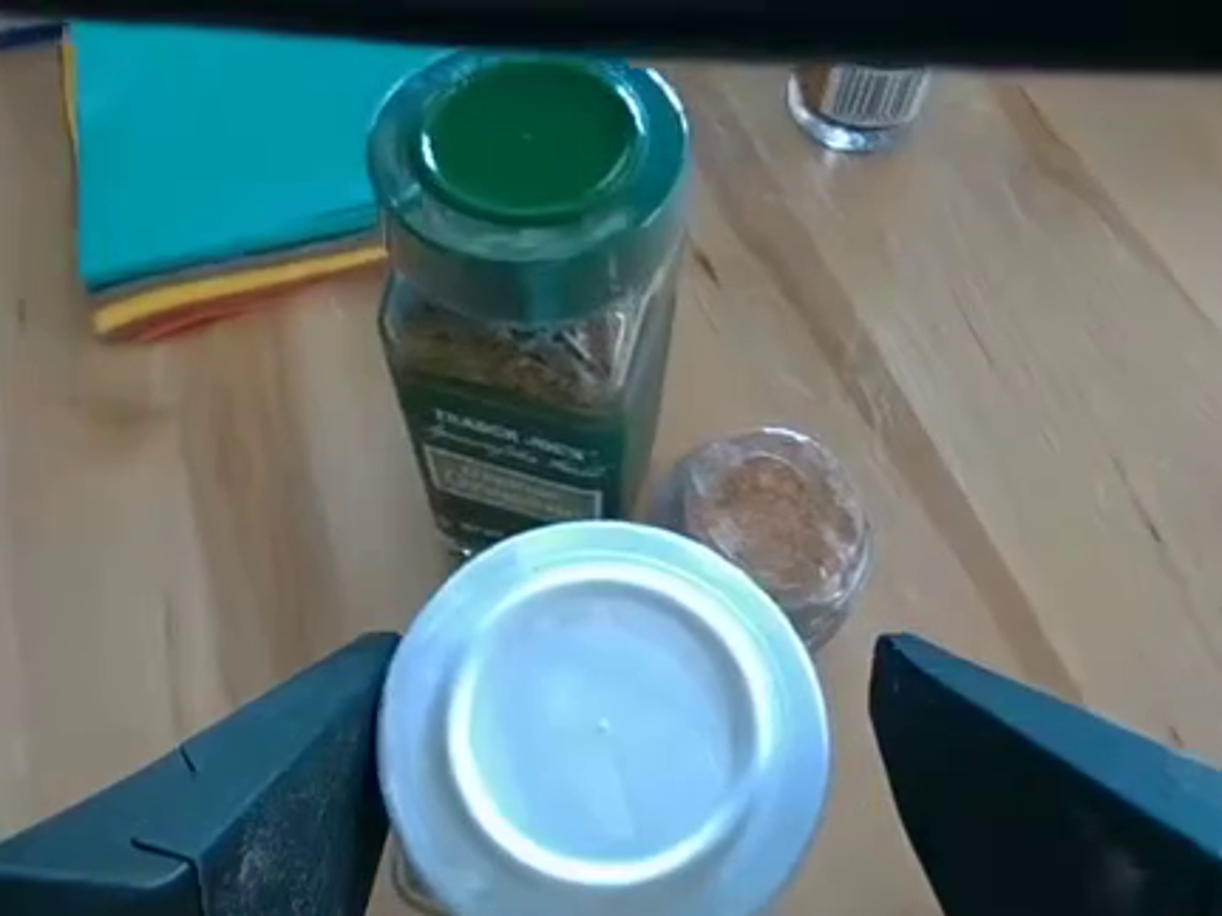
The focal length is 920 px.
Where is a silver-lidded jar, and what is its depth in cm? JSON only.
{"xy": [857, 100], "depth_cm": 25.9}
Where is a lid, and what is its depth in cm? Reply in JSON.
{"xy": [605, 735], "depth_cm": 8.9}
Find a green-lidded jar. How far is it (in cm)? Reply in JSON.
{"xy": [528, 146], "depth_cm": 12.6}
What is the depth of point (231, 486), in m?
0.226
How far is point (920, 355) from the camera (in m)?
0.238
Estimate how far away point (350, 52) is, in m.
0.271
